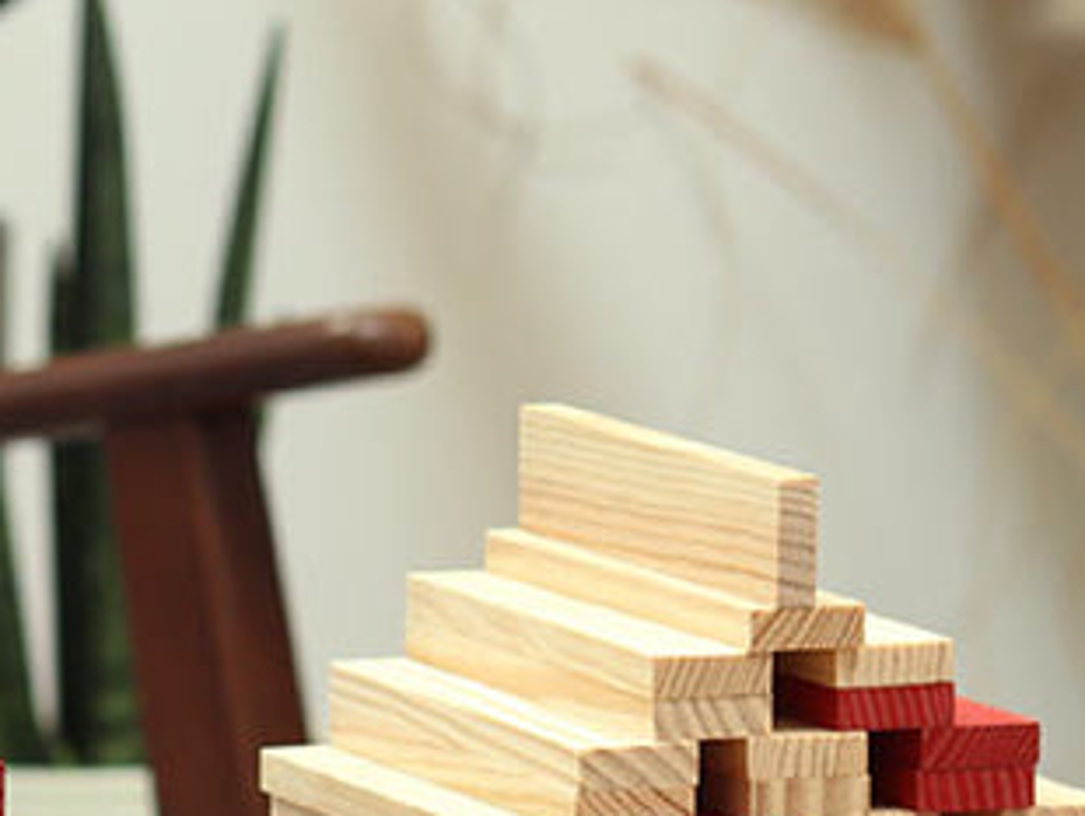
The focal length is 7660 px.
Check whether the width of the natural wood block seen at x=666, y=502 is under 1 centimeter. no
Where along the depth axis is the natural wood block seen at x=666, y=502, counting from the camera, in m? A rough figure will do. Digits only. 1.47
